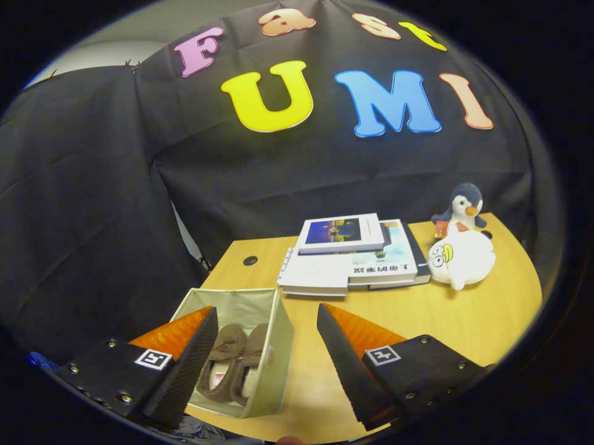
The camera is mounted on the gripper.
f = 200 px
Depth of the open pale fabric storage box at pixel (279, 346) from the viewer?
27.8 cm
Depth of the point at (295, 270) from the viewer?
49.8 cm
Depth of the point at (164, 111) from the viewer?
63.9 cm
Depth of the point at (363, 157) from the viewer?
67.1 cm
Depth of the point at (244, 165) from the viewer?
75.2 cm
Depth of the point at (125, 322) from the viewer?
52.3 cm
